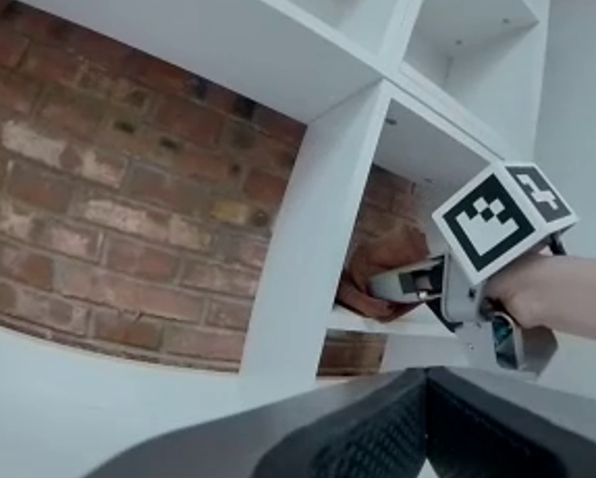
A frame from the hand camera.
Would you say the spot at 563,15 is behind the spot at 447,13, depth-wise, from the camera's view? Yes
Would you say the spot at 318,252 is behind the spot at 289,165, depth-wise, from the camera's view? No
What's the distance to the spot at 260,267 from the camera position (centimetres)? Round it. About 60 cm
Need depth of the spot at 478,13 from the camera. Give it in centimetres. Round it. About 45 cm
